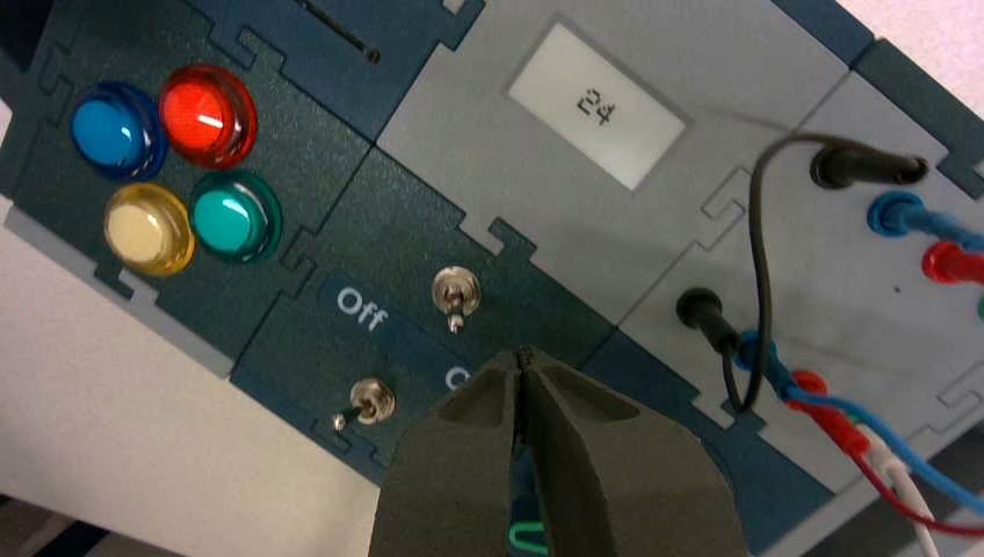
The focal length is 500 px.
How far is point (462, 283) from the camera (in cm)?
16.6
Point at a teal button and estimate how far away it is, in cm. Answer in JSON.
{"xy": [233, 202], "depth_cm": 16.1}
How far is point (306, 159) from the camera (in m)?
0.163
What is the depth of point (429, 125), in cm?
15.6
